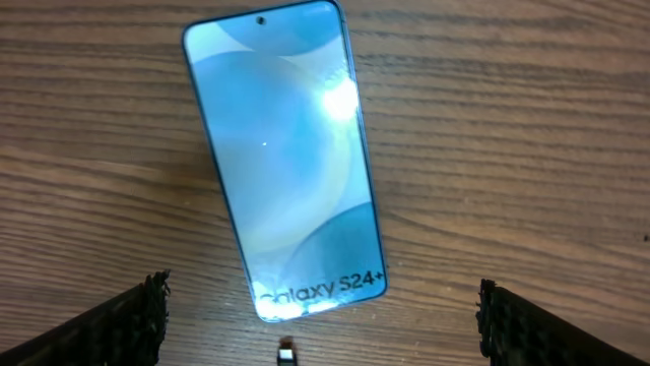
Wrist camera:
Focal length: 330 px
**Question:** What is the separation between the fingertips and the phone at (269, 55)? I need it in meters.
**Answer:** 0.112m.

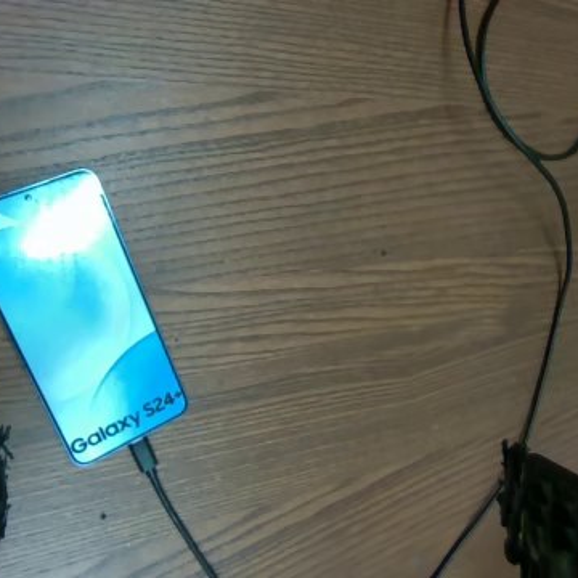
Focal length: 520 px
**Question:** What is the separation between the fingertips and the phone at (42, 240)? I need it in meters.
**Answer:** 0.226m.

